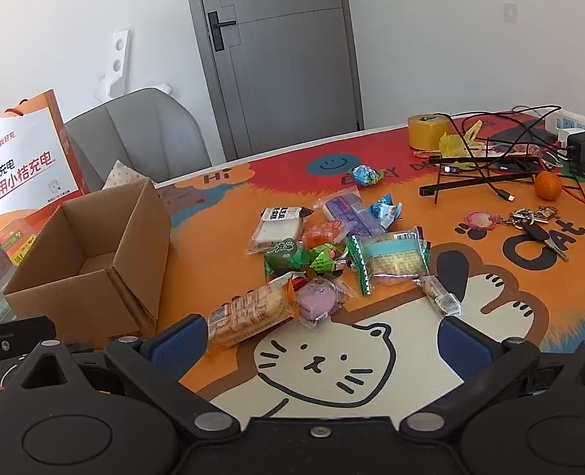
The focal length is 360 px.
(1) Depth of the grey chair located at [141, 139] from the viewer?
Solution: Maybe 1045 mm.
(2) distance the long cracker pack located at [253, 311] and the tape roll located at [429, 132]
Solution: About 452 mm apart.
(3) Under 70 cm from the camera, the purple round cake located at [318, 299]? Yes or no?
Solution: yes
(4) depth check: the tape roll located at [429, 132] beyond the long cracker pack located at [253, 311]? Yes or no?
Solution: yes
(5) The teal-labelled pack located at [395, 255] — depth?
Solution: 340 mm, roughly.
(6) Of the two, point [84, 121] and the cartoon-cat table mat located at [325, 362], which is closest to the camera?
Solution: The cartoon-cat table mat located at [325, 362], it seems.
